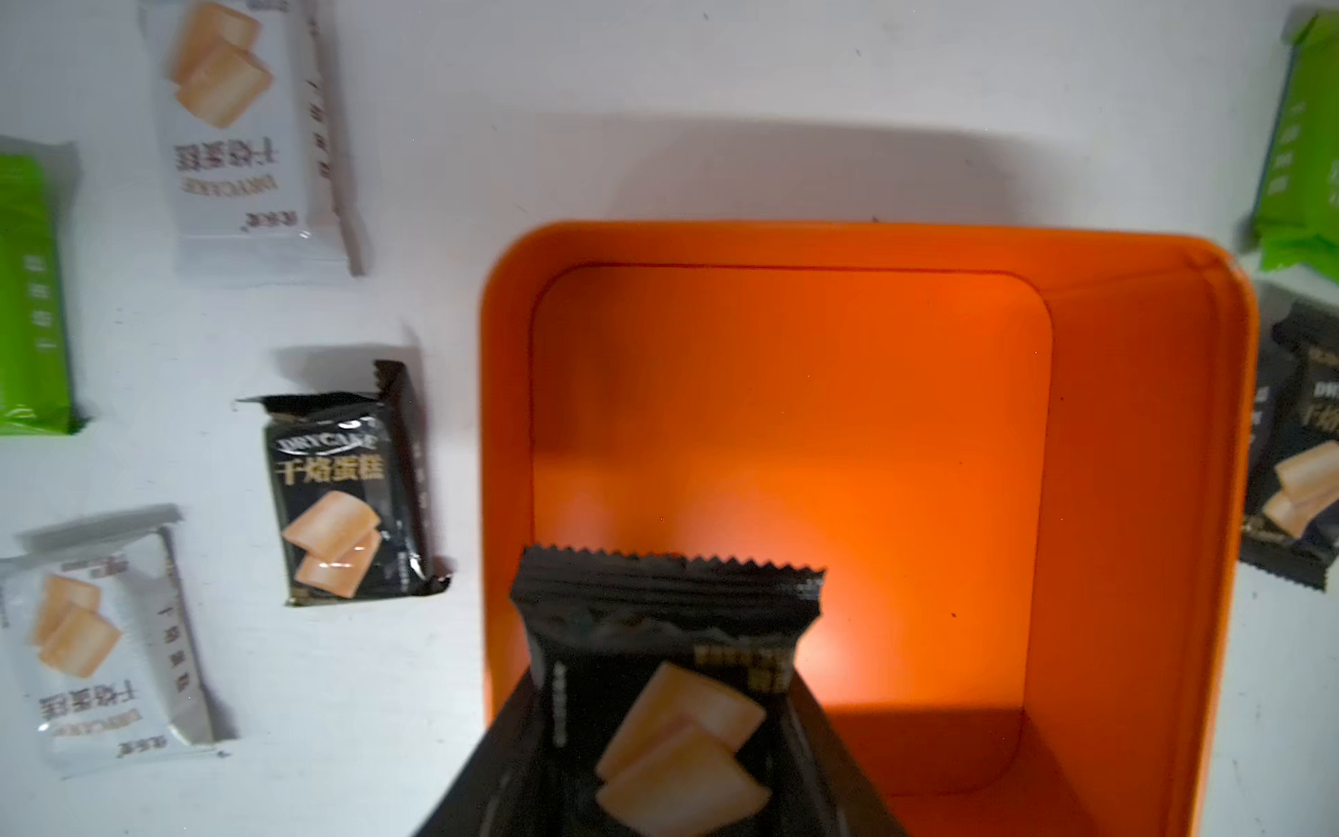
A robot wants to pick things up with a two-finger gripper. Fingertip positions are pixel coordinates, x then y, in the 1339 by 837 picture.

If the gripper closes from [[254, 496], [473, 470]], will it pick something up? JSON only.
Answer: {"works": true}

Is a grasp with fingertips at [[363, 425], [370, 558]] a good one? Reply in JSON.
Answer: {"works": false, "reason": "too_narrow"}

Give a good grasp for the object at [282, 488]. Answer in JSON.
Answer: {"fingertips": [[267, 487], [460, 474]]}

